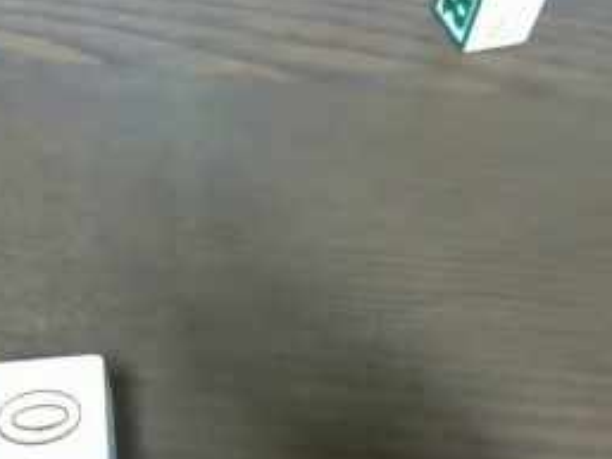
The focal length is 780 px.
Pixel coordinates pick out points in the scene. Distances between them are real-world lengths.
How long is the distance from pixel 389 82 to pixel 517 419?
0.469 ft

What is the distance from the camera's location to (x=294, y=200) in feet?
0.863

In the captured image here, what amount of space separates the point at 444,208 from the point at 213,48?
0.364 ft

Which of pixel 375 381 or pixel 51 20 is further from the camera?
pixel 51 20

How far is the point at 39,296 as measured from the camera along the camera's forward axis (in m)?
0.227

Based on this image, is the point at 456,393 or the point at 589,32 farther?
the point at 589,32

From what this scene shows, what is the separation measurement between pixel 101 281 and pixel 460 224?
0.121m

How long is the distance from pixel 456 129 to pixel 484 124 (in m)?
0.013

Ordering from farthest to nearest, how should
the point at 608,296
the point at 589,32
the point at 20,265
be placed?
the point at 589,32 > the point at 608,296 > the point at 20,265

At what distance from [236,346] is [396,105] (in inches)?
4.83

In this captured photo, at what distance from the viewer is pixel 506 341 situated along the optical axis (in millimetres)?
240

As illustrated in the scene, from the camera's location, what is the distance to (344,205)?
26.5 centimetres

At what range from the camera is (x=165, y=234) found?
24.7cm

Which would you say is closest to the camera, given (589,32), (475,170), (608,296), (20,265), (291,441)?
(291,441)

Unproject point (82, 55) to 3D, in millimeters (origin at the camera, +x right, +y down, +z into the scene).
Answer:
(-85, -66, 294)

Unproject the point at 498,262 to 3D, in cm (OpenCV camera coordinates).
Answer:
(6.4, 1.1, 25.9)

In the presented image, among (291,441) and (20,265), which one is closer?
(291,441)

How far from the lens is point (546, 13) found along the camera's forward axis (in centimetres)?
35.0

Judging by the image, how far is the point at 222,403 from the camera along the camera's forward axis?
21.4 centimetres

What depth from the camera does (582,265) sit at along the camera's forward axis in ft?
0.863

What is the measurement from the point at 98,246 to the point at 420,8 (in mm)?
181

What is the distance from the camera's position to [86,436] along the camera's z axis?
0.172m

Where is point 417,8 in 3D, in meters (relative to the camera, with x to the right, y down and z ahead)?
(0.048, -0.095, 0.339)
